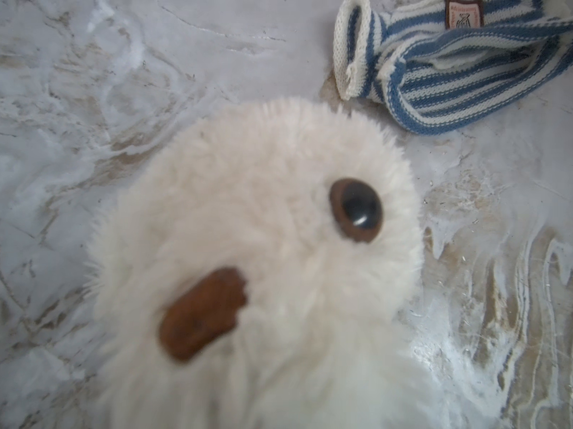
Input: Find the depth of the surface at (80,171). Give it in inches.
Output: About 6.4 inches from the camera.
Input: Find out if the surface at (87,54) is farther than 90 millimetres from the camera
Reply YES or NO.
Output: YES
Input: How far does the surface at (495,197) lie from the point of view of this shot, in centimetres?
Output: It's about 18.2 centimetres away.
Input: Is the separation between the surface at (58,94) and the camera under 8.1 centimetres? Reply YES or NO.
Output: NO
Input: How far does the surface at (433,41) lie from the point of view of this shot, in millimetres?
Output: Roughly 167 millimetres.
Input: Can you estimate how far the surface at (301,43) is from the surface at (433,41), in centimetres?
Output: Looks like 9.5 centimetres.
